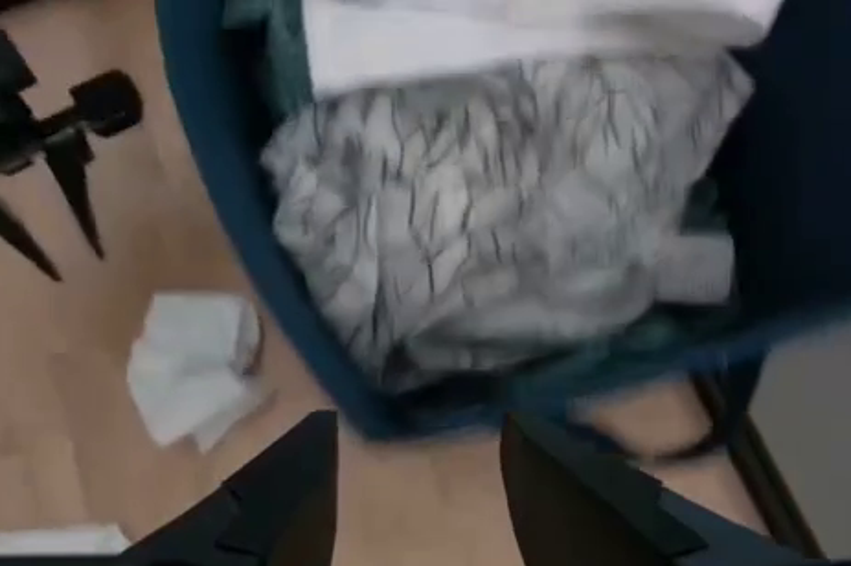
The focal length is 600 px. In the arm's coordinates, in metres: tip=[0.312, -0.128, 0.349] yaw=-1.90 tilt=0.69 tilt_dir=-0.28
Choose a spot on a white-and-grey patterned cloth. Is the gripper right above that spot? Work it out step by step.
White-and-grey patterned cloth: at (484, 190)
Going straight down, the gripper lands at: (396, 510)
Offset right in the picture ~ 0.043 m
Offset up in the picture ~ 0.143 m
Picture right, in the arm's axes = (cos(yaw), sin(yaw)) = (cos(-1.90), sin(-1.90)) = (-0.323, -0.946)
Picture up, in the arm's axes = (-sin(yaw), cos(yaw)) = (0.946, -0.323)
Move = offset right * picture right + offset up * picture up = 0.043 * (-0.323, -0.946) + 0.143 * (0.946, -0.323) = (0.121, -0.087) m
New position = tip + move = (0.312, -0.128) + (0.121, -0.087) = (0.433, -0.215) m
Distance to move = sqrt(0.121**2 + (-0.087)**2) = 0.149 m
Lined up (within 0.02 m)? 0.149 >= 0.02, so no
